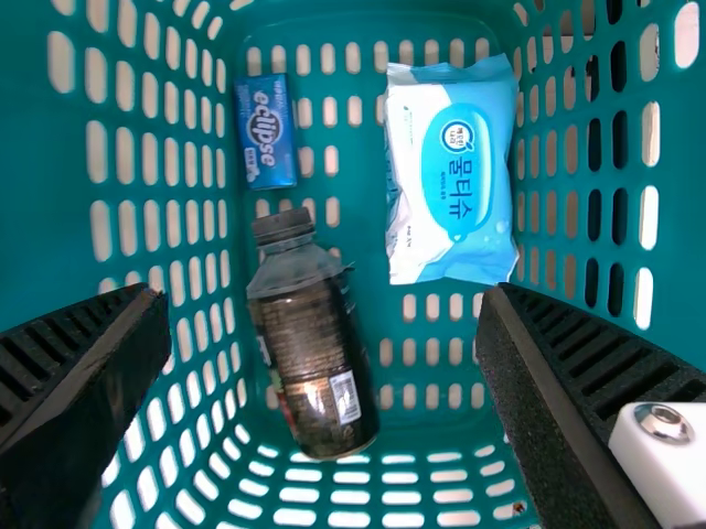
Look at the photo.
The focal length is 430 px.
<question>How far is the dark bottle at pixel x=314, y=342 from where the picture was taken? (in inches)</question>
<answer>10.6 inches.</answer>
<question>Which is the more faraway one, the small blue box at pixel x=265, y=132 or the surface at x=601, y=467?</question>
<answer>The small blue box at pixel x=265, y=132.</answer>
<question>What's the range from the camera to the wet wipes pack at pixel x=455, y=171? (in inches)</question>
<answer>10.4 inches.</answer>
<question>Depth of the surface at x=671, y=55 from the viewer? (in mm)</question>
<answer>161 millimetres.</answer>
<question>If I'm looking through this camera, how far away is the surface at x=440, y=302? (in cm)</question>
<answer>33.1 centimetres.</answer>
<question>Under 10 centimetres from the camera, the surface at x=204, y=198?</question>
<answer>No.</answer>
